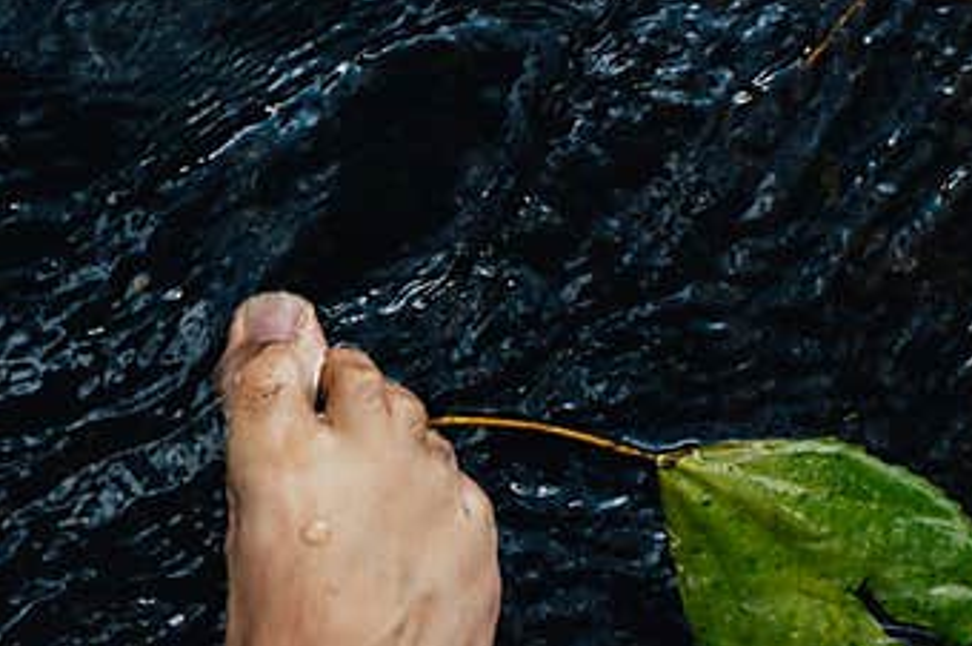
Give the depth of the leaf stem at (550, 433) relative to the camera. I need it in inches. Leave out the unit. 40.8
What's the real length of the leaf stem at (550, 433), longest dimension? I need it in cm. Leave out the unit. 7.8
